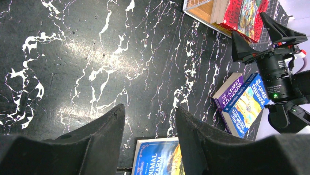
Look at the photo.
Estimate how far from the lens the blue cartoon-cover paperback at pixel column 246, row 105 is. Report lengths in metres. About 0.525 metres from the camera.
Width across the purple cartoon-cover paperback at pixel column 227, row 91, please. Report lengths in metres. Approximately 0.052 metres.
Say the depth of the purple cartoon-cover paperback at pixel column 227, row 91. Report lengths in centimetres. I'd say 50.2 centimetres.
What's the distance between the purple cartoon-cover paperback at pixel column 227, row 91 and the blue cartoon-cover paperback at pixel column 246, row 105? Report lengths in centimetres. About 9.2 centimetres, straight-line.
